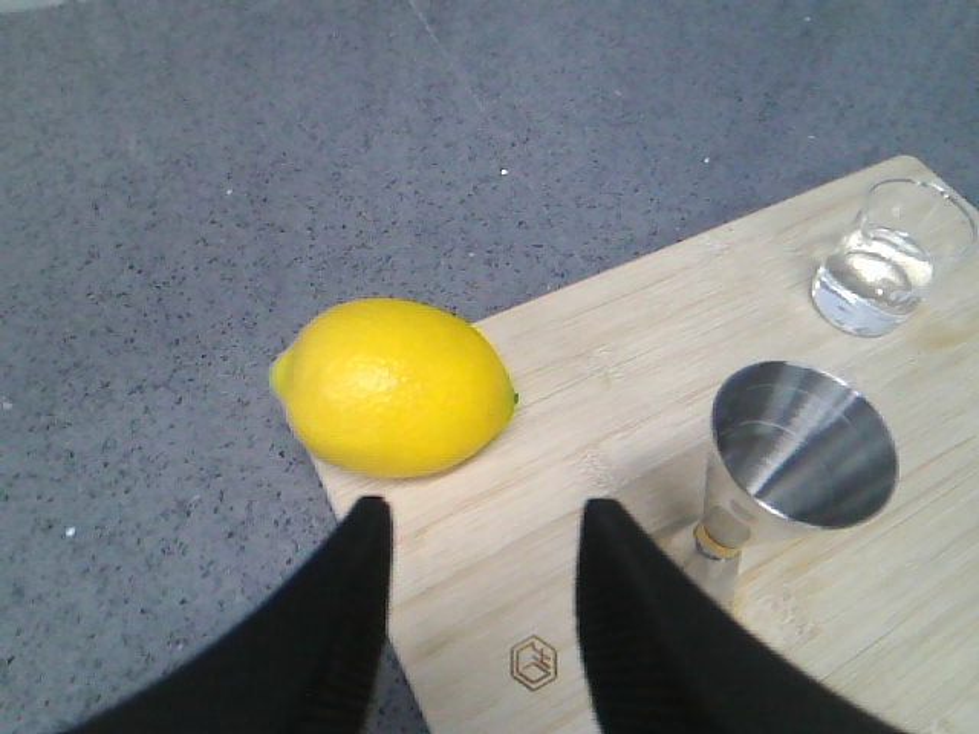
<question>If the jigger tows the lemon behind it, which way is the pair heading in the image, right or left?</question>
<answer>right</answer>
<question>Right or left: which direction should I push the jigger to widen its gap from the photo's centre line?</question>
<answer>right</answer>
